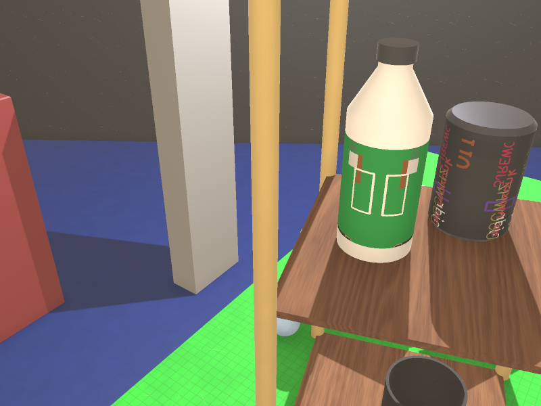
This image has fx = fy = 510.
what is distance between the bottle at pixel column 384, row 158 and the spot at column 124, row 298
Give it in centimeters. Return JSON. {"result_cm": 190.8}
What's the distance from my viewpoint to the bottle at pixel column 384, row 158? Give it in centimeters. Return JSON. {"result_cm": 39.3}
Depth reading at the can at pixel column 480, row 169? Give it in centimeters. Return JSON. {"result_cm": 43.1}
Depth to the spot at column 529, row 382, please. Give it in centimeters. Return JSON. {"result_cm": 64.6}
What's the depth of the spot at column 524, row 157 in this frame? Give it in centimeters. Return JSON. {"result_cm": 43.0}
What's the camera's distance to the spot at column 355, row 98? Give it in centimeters. Return JSON. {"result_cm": 40.6}
Order the spot at column 124, row 298 and the spot at column 404, row 386 by distance to the camera: which is closest? Return JSON. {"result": "spot at column 404, row 386"}
Between the spot at column 357, row 191 and the spot at column 427, row 167, how much farther out is the latter? Give it in centimeters. Return JSON. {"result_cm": 74.7}
